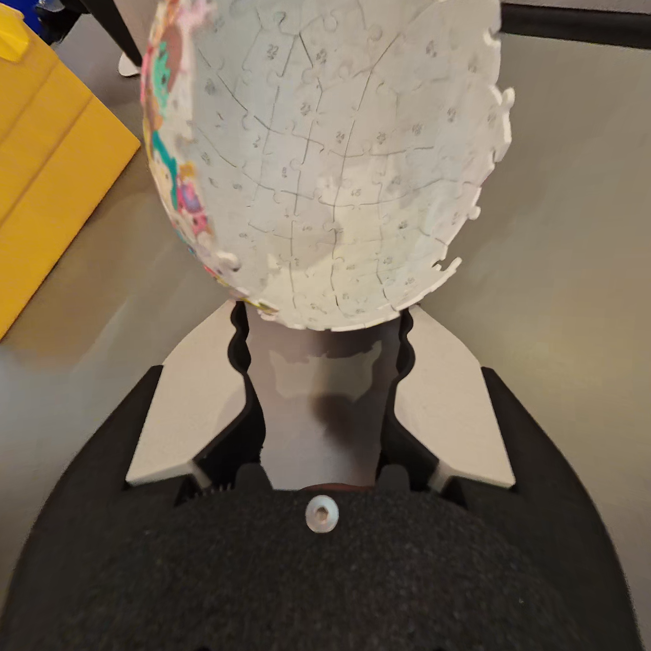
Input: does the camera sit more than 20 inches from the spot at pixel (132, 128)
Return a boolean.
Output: false
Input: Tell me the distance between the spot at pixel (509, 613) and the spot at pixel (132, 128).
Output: approximately 17.2 inches
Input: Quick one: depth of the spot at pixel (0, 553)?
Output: approximately 8.7 inches
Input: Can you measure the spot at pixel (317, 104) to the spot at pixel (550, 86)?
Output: approximately 6.1 inches
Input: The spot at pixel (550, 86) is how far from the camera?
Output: approximately 6.4 inches
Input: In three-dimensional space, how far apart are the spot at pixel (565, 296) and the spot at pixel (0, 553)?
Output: approximately 17.3 inches
